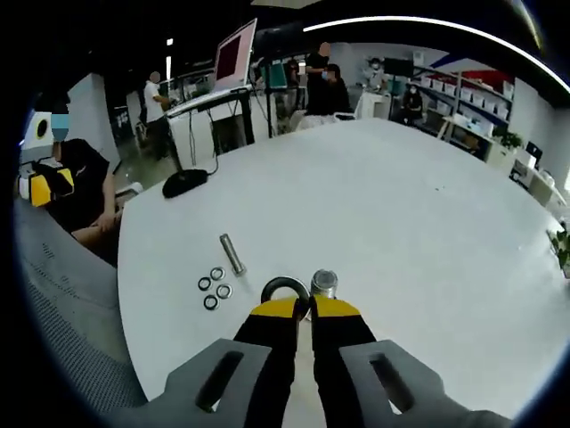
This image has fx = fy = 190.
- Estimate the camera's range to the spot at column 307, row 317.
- 0.16 meters
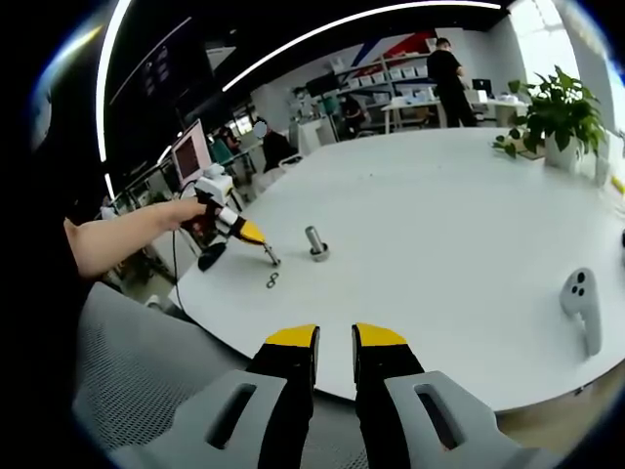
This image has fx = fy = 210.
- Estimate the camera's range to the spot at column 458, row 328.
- 0.19 meters
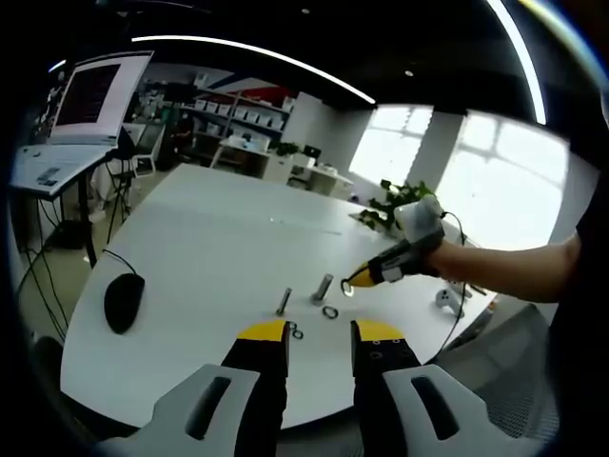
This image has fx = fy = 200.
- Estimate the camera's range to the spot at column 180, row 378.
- 0.15 meters
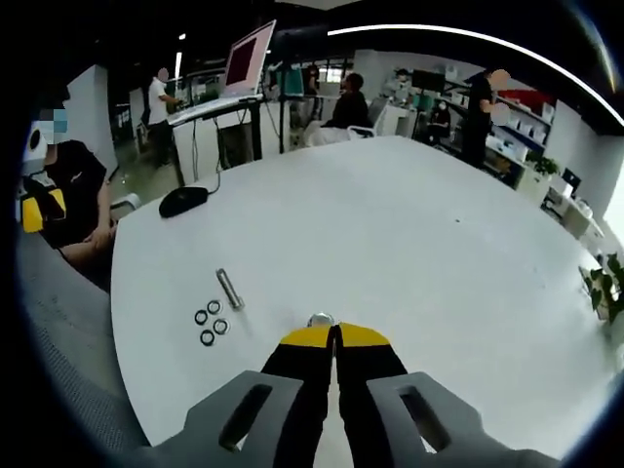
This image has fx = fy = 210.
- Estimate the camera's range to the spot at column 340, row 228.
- 0.33 meters
